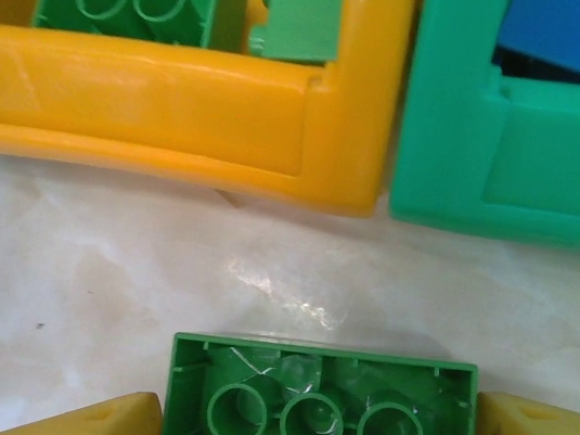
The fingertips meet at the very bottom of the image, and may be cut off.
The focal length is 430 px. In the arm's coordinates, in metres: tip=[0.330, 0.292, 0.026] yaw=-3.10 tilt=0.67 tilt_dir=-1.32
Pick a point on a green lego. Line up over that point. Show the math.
Green lego: at (314, 417)
Where the gripper would land: (317, 413)
Error right in the picture ≈ -0.001 m
Error up in the picture ≈ -0.002 m
Picture right, in the arm's axes = (cos(yaw), sin(yaw)) = (cos(-3.10), sin(-3.10)) = (-0.999, -0.042)
Picture up, in the arm's axes = (-sin(yaw), cos(yaw)) = (0.042, -0.999)
Move = error right × picture right + error up × picture up = -0.001 × (-0.999, -0.042) + (-0.002) × (0.042, -0.999) = (0.001, 0.002) m
Goal = tip + move = (0.330, 0.292) + (0.001, 0.002) = (0.331, 0.294) m
Distance to move = √(0.001² + 0.002²) = 0.002 m
Lined up already (within 0.02 m)? 0.002 < 0.02, so yes
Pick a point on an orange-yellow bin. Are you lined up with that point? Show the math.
Orange-yellow bin: at (184, 118)
Where the gripper would land: (317, 413)
Error right in the picture ≈ -0.022 m
Error up in the picture ≈ 0.059 m
Picture right, in the arm's axes = (cos(yaw), sin(yaw)) = (cos(-3.10), sin(-3.10)) = (-0.999, -0.042)
Picture up, in the arm's axes = (-sin(yaw), cos(yaw)) = (0.042, -0.999)
Move = error right × picture right + error up × picture up = -0.022 × (-0.999, -0.042) + 0.059 × (0.042, -0.999) = (0.024, -0.058) m
Goal = tip + move = (0.330, 0.292) + (0.024, -0.058) = (0.354, 0.234) m
Distance to move = √(0.024² + (-0.058)²) = 0.063 m
Lined up (within 0.02 m)? 0.063 ≥ 0.02, so no
